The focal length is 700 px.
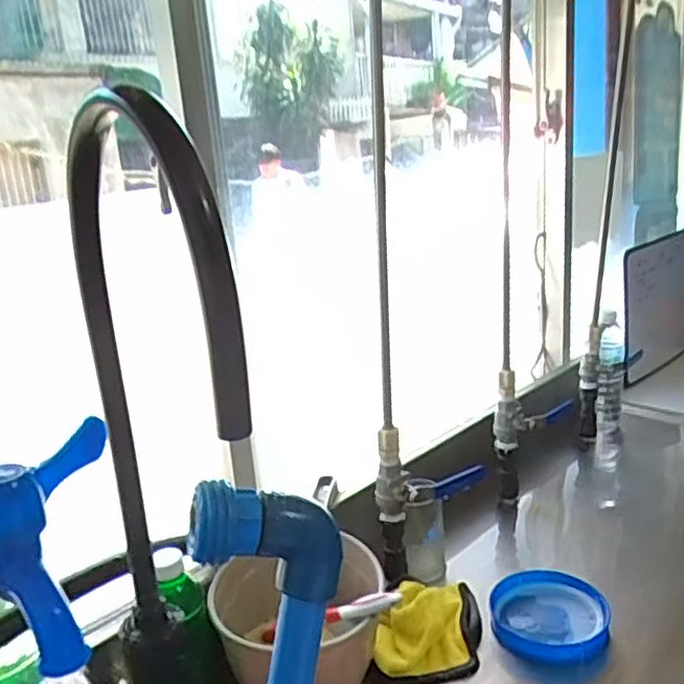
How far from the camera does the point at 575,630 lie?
0.725 m

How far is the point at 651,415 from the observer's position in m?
1.223

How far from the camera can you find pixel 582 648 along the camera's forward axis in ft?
2.252

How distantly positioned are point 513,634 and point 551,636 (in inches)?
1.76

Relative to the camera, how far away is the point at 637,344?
63.92 inches

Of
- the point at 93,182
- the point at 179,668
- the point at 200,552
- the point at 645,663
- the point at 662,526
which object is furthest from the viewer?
the point at 662,526

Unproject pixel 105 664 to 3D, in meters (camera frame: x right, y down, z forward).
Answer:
(-0.218, 0.297, 0.642)

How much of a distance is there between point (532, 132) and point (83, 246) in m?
0.951

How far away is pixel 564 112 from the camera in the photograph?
3.955 feet

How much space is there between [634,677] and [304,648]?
56.6cm

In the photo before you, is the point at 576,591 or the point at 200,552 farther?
the point at 576,591

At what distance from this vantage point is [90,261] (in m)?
0.483

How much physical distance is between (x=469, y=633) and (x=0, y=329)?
1.794 ft

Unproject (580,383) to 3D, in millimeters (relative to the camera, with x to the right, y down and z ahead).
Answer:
(384, 66, 1118)

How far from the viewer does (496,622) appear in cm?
72.9

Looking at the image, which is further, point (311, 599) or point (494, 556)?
point (494, 556)

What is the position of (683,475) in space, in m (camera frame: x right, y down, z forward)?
(0.519, 0.203, 1.057)

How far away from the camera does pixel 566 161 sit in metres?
1.222

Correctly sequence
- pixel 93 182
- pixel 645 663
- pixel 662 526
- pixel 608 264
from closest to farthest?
pixel 93 182
pixel 645 663
pixel 662 526
pixel 608 264

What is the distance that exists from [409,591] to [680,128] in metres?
1.295

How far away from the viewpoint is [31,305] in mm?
596

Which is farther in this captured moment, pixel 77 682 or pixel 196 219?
pixel 196 219

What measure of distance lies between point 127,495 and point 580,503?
0.873 metres
